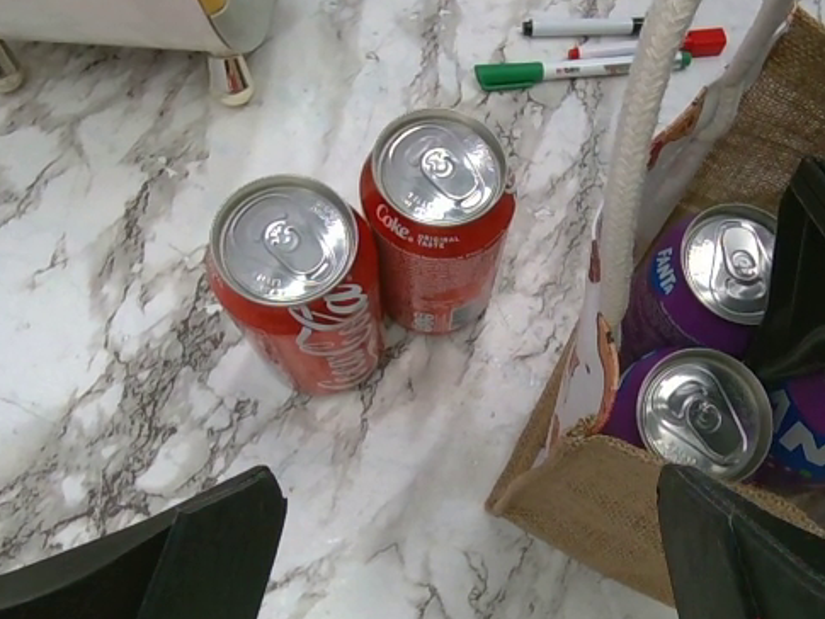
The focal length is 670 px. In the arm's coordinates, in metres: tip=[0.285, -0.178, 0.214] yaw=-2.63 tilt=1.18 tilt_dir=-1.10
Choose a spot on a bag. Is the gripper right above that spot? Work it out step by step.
Bag: at (614, 500)
Going straight down, the gripper lands at: (444, 552)
Offset right in the picture ≈ 0.058 m
Offset up in the picture ≈ 0.010 m
Picture right, in the arm's axes = (cos(yaw), sin(yaw)) = (cos(-2.63), sin(-2.63)) = (-0.872, -0.490)
Picture up, in the arm's axes = (-sin(yaw), cos(yaw)) = (0.490, -0.872)
Move = offset right × picture right + offset up × picture up = 0.058 × (-0.872, -0.490) + 0.010 × (0.490, -0.872) = (-0.046, -0.037) m
Goal = tip + move = (0.285, -0.178) + (-0.046, -0.037) = (0.239, -0.215) m
Distance to move = √((-0.046)² + (-0.037)²) = 0.059 m
Lined up (within 0.02 m)? 0.059 ≥ 0.02, so no
